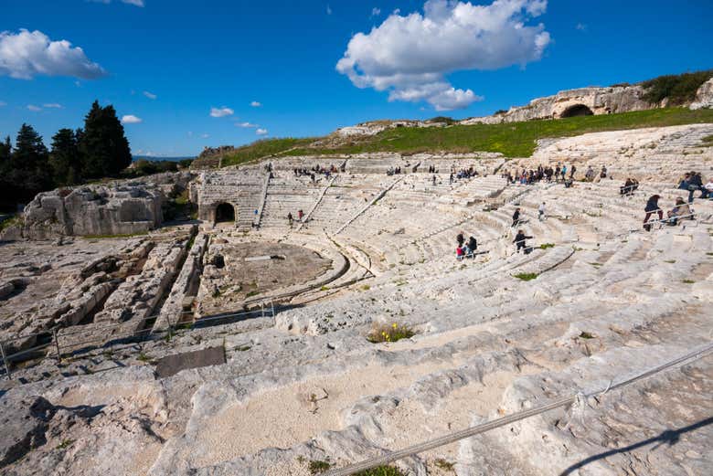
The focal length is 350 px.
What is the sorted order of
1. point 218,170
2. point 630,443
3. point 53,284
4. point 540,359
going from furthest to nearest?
1. point 218,170
2. point 53,284
3. point 540,359
4. point 630,443

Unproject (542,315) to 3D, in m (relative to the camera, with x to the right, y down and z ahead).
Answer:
(2.81, 1.17, 5.36)

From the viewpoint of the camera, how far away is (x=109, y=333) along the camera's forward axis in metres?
8.35

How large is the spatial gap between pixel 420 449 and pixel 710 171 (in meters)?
19.4

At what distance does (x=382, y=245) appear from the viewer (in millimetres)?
18188

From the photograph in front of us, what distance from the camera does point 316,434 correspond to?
3234 millimetres

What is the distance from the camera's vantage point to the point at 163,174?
3256 cm

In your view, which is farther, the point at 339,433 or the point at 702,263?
the point at 702,263

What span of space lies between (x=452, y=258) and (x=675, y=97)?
33.8m

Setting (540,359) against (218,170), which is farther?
(218,170)

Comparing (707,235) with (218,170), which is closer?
(707,235)

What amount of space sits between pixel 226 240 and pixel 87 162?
31471 mm

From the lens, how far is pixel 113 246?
19.5 m

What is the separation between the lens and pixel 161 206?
2552cm

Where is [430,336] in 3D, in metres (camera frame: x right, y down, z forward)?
(1.12, 1.49, 5.34)

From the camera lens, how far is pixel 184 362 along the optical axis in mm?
5359

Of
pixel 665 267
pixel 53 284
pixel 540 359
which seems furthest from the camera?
pixel 53 284

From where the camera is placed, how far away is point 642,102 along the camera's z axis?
112 feet

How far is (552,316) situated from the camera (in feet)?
17.3

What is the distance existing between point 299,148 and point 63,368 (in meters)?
37.3

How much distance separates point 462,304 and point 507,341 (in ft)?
6.77

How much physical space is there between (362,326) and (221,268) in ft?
36.6

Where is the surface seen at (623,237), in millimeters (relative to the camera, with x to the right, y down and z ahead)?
(7939, -27, 10516)
